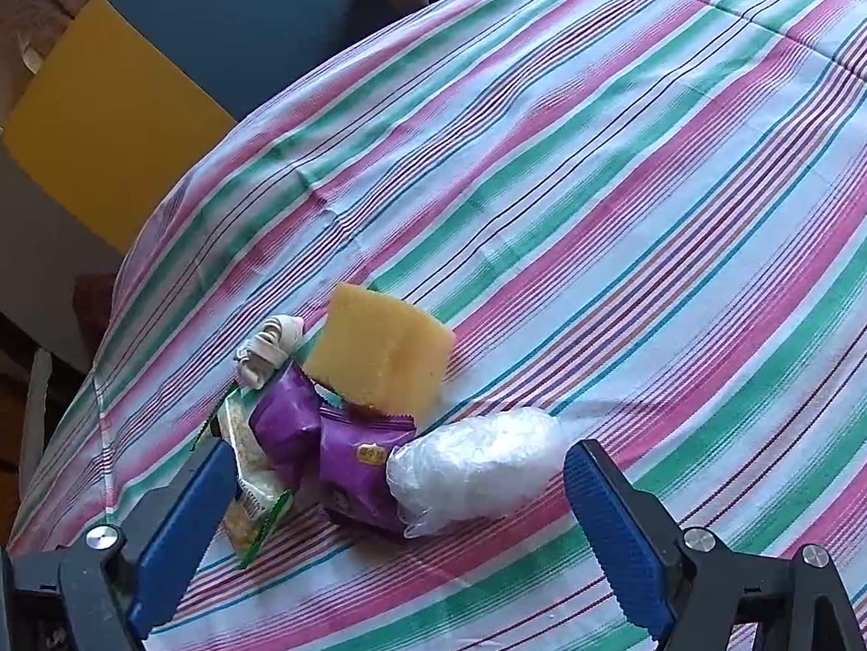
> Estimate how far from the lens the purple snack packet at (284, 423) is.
About 233 mm.
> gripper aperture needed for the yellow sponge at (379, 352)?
Best guess: 67 mm.
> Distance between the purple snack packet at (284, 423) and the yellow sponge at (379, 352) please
Somewhere around 69 mm.
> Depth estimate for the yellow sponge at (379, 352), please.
Approximately 211 mm.
